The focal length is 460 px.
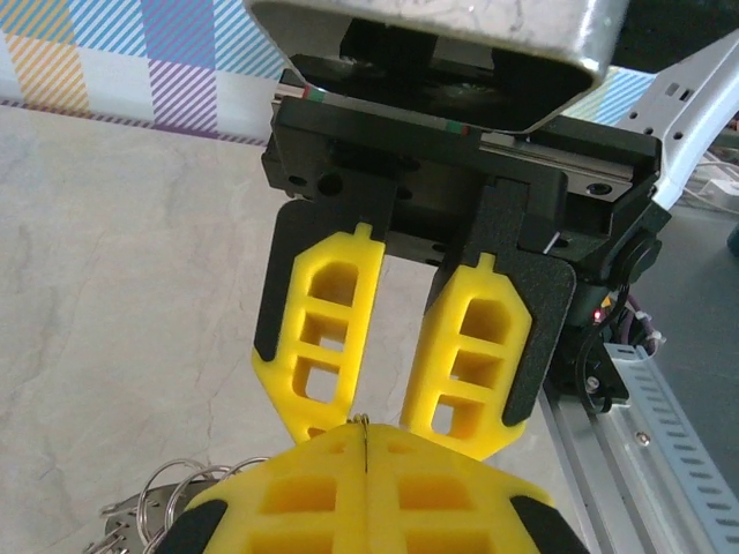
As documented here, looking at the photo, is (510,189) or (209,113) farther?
(209,113)

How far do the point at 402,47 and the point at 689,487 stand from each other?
1.271ft

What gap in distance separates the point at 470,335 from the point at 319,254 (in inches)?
1.74

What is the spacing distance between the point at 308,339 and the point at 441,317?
3.3 centimetres

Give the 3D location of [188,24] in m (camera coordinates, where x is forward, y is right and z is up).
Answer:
(0.566, -0.220, 0.320)

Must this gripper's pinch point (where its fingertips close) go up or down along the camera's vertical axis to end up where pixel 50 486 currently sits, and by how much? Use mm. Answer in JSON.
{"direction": "down", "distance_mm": 82}

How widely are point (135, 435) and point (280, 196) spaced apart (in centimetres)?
31.3

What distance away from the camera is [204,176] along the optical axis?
0.531 m

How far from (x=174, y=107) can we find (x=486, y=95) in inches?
25.80

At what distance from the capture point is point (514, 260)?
0.103 metres

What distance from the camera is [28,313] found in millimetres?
340

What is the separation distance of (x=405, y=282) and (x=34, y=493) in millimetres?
319

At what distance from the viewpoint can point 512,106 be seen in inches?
3.21

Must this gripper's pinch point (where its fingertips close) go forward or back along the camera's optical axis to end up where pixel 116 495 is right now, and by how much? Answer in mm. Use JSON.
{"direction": "forward", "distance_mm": 162}

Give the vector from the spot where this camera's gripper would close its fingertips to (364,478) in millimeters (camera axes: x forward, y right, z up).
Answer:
(-24, -1, 5)

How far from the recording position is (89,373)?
310 mm

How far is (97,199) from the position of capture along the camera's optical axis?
463mm

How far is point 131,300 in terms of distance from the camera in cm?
36.7

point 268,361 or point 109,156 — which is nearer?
point 268,361

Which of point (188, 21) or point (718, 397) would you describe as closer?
point (718, 397)

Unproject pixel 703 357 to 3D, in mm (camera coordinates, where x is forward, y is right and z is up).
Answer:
(430, 327, -75)

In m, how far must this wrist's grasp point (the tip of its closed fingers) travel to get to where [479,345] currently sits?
0.034

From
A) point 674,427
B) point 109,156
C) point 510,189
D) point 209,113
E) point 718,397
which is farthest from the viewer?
point 209,113

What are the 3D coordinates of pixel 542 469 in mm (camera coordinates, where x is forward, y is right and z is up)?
(314, 125, -133)

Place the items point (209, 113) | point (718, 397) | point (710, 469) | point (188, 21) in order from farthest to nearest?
1. point (209, 113)
2. point (188, 21)
3. point (718, 397)
4. point (710, 469)

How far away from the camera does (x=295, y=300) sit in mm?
105

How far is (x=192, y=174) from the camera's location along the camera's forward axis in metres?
0.528
